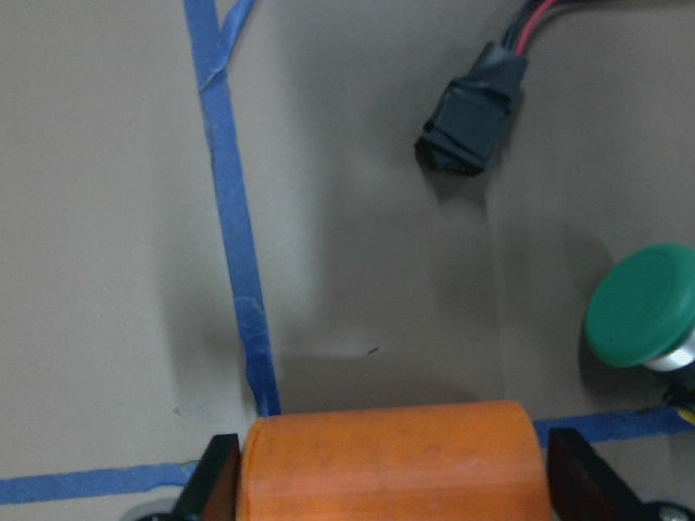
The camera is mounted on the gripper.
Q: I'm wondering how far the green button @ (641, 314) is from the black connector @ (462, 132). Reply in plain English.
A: The distance is about 7.0 centimeters.
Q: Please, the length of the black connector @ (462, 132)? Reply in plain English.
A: Roughly 3.8 centimeters at its longest.
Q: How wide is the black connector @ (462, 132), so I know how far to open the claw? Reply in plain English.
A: Around 2.0 centimeters, I'd say.
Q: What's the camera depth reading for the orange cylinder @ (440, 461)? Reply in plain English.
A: I'd estimate 13.0 centimeters.
